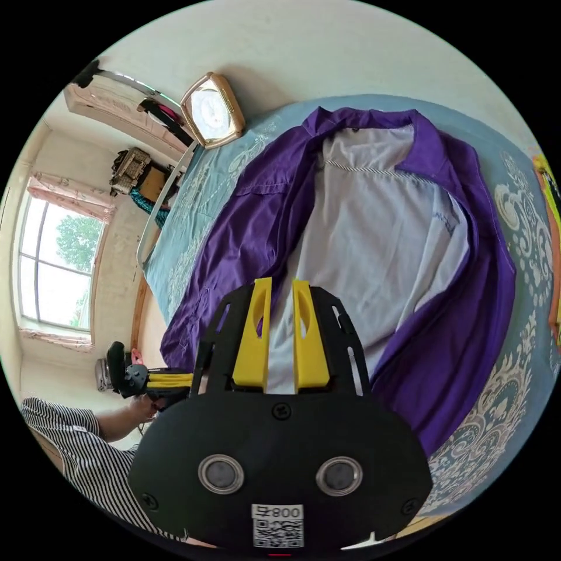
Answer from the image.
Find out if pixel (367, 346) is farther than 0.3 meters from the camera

No.

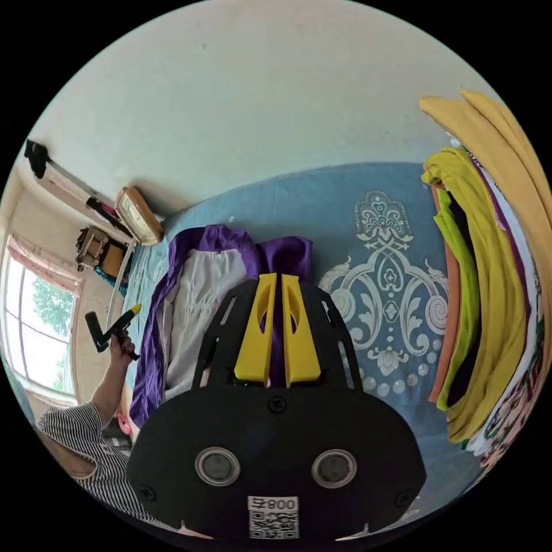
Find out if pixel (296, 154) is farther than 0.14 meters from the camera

Yes.

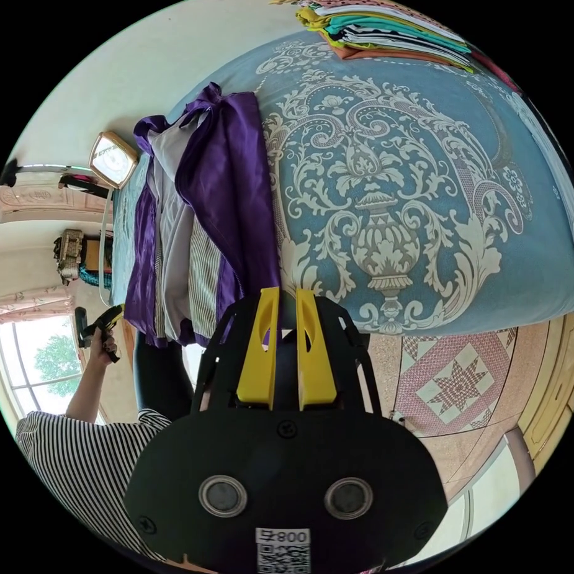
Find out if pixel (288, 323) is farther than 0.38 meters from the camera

No.

